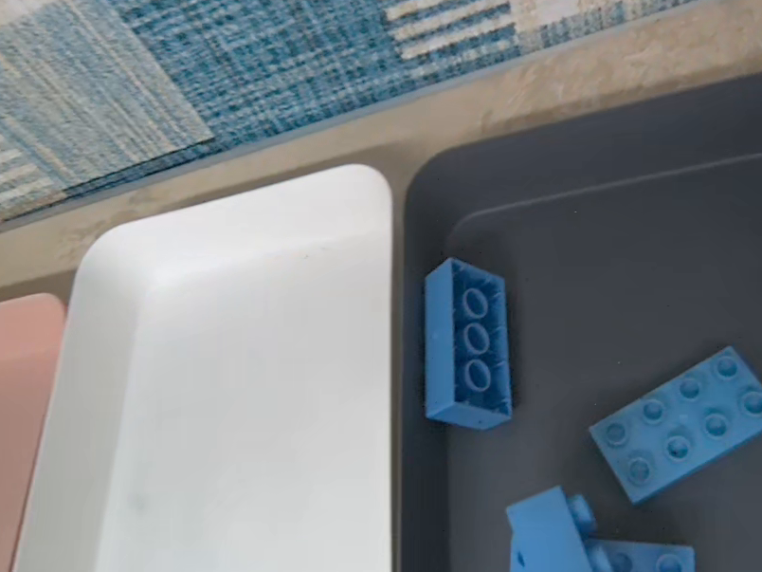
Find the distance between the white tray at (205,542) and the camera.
Around 30.7 centimetres.
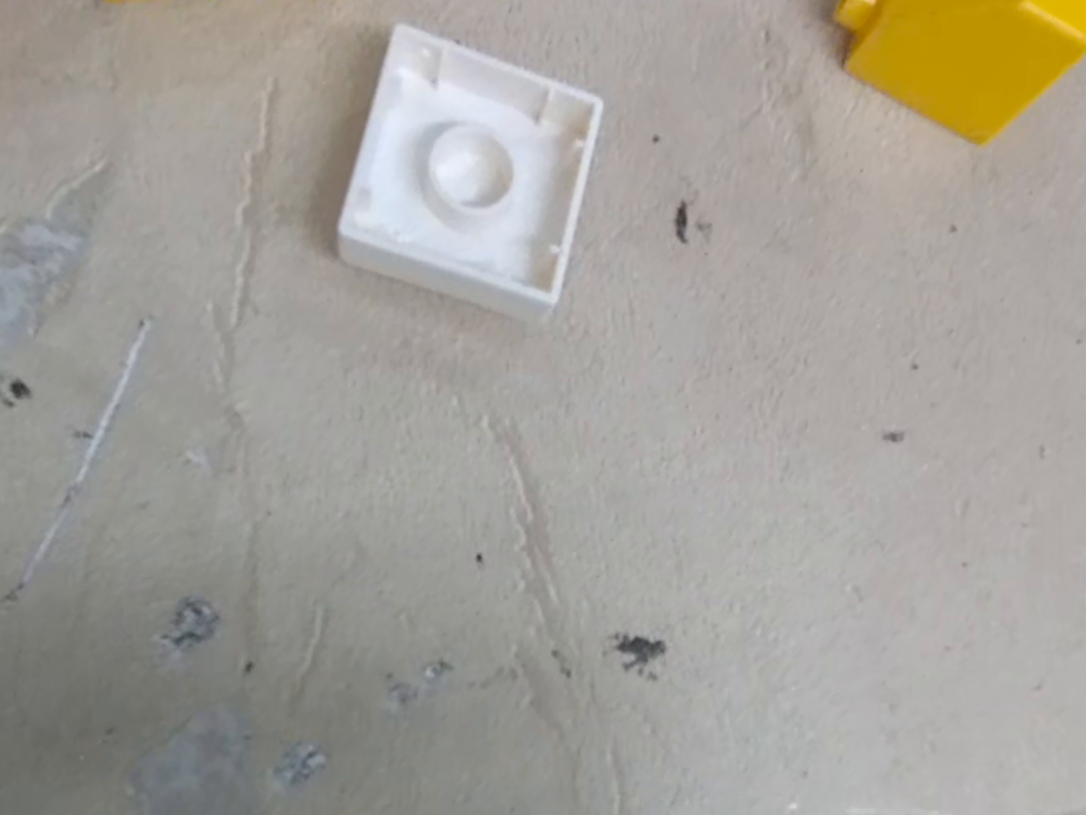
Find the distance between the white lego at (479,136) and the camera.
Around 16.3 centimetres.
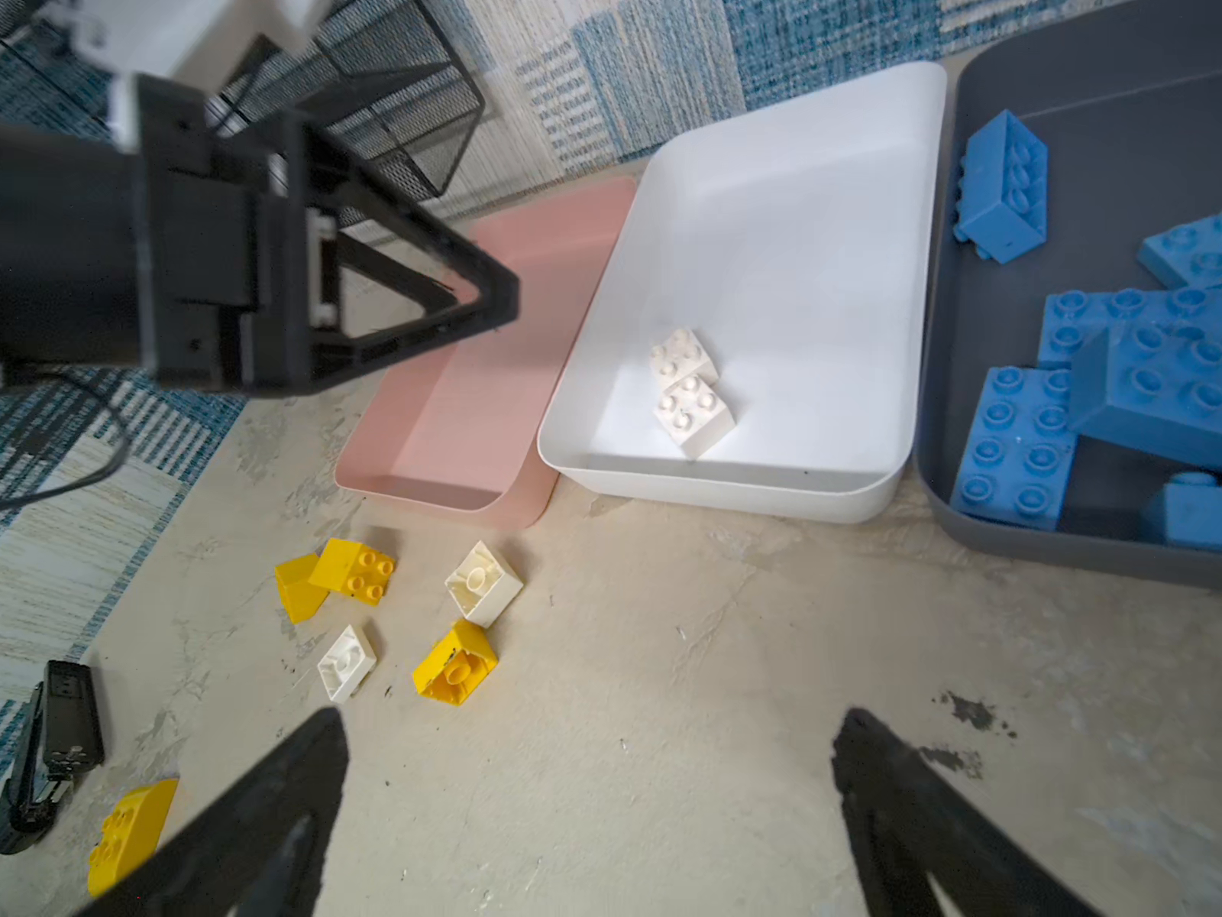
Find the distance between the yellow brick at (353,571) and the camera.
Around 33.9 centimetres.
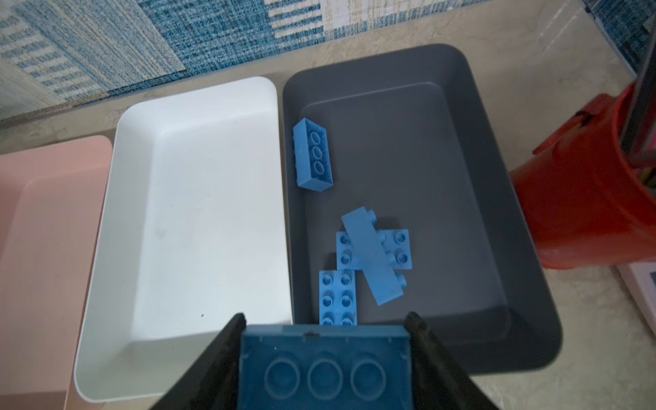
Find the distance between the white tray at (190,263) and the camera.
Around 24.2 centimetres.
